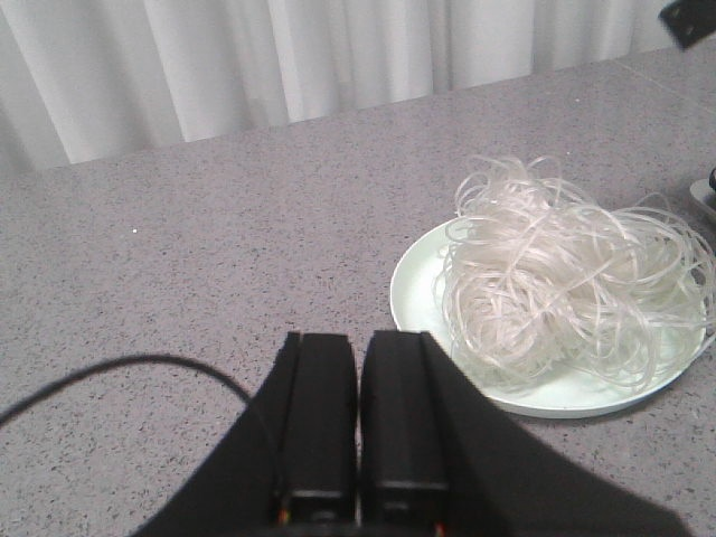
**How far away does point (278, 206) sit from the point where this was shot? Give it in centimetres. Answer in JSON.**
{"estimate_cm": 50.3}

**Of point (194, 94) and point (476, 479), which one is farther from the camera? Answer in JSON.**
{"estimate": "point (194, 94)"}

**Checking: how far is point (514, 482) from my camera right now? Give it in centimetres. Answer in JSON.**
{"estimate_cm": 6.7}

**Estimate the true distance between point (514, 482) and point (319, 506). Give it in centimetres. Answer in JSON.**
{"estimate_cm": 2.6}

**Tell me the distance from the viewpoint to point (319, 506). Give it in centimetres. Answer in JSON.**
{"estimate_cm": 7.4}

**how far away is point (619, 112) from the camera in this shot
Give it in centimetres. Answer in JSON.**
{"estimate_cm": 57.0}

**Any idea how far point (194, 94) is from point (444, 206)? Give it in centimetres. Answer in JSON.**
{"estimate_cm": 33.1}

